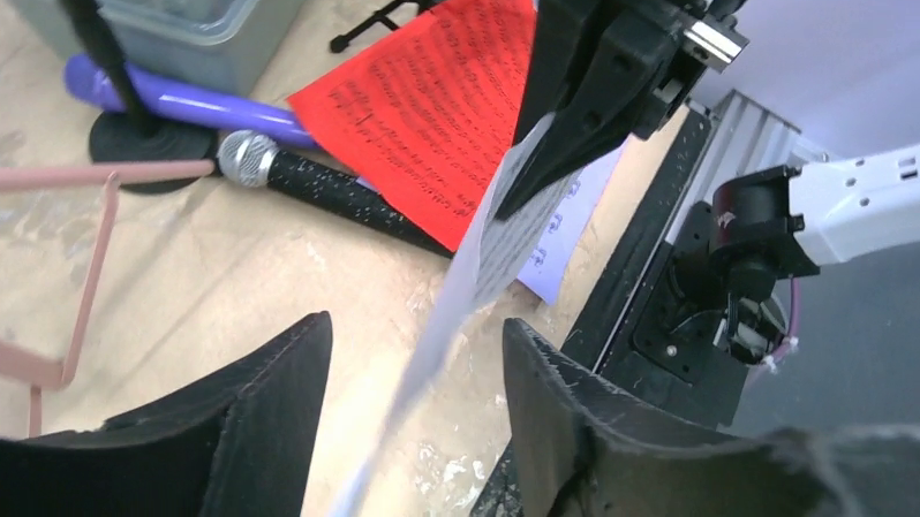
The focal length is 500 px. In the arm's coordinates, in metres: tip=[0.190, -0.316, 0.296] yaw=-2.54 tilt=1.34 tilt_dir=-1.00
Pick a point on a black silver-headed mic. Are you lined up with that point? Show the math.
Black silver-headed mic: pixel (256, 165)
Spot straight below the gripper: (375, 441)
Gap right in the image: about -0.121 m
Gap up in the image: about 0.216 m
Image right, in the arm's axes = (cos(yaw), sin(yaw)) = (cos(-2.54), sin(-2.54)) = (-0.824, -0.566)
Image up, in the arm's axes = (-sin(yaw), cos(yaw)) = (0.566, -0.824)
Move = gap right * image right + gap up * image up = -0.121 * (-0.824, -0.566) + 0.216 * (0.566, -0.824) = (0.222, -0.109) m
New position = tip + move = (0.190, -0.316) + (0.222, -0.109) = (0.412, -0.425) m
Distance to move = sqrt(0.222^2 + (-0.109)^2) = 0.247 m
Lined up (within 0.02 m)? 0.247 >= 0.02, so no
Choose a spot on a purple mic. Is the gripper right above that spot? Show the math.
Purple mic: pixel (178, 101)
Spot straight below the gripper: (375, 441)
Gap right in the image: about -0.197 m
Gap up in the image: about 0.270 m
Image right, in the arm's axes = (cos(yaw), sin(yaw)) = (cos(-2.54), sin(-2.54)) = (-0.824, -0.566)
Image up, in the arm's axes = (-sin(yaw), cos(yaw)) = (0.566, -0.824)
Move = gap right * image right + gap up * image up = -0.197 * (-0.824, -0.566) + 0.270 * (0.566, -0.824) = (0.315, -0.111) m
New position = tip + move = (0.190, -0.316) + (0.315, -0.111) = (0.505, -0.427) m
Distance to move = sqrt(0.315^2 + (-0.111)^2) = 0.334 m
Lined up (within 0.02 m)? 0.334 >= 0.02, so no
